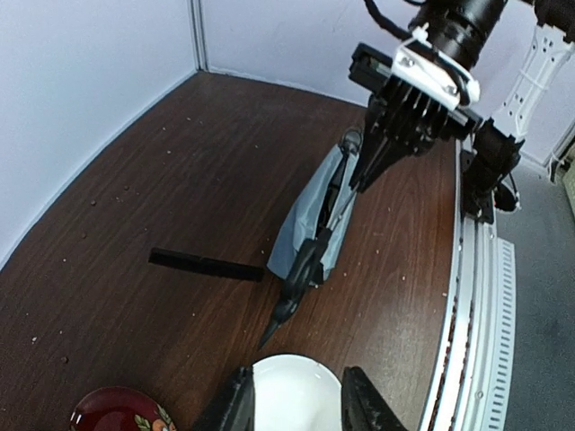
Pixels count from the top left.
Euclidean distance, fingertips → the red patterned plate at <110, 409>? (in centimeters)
33.2
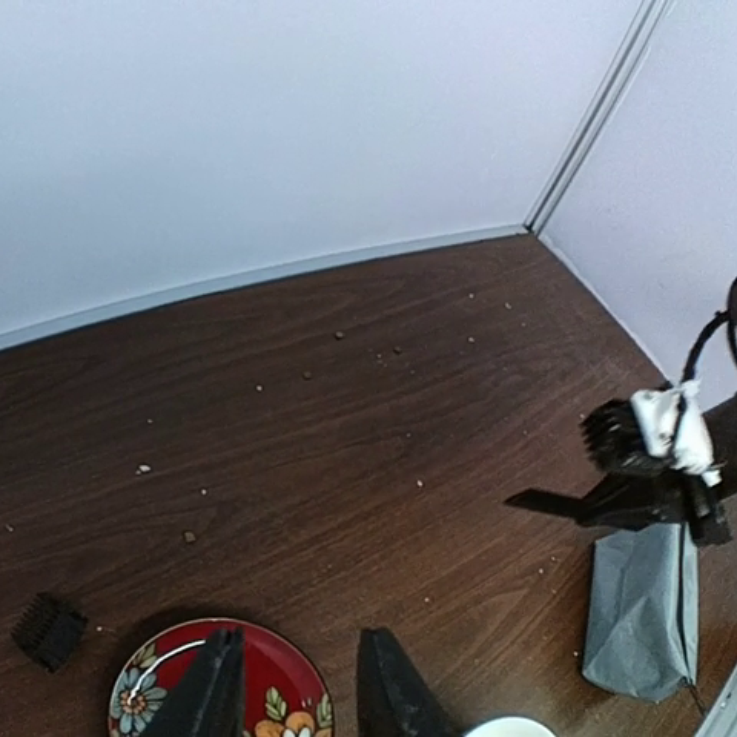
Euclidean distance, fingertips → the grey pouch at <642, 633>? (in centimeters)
42.5
